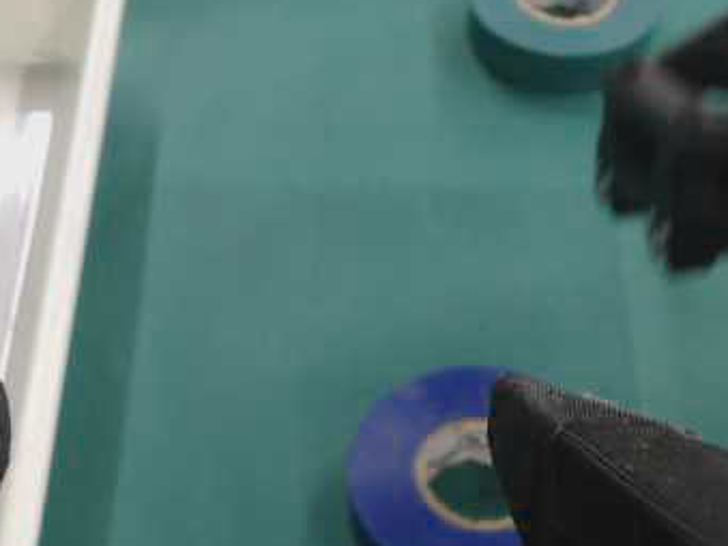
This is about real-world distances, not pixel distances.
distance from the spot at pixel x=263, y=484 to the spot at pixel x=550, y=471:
27 centimeters.
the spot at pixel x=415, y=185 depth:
49 centimeters.
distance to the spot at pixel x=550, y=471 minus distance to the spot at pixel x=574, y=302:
-31 centimeters.
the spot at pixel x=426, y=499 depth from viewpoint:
38 centimeters.
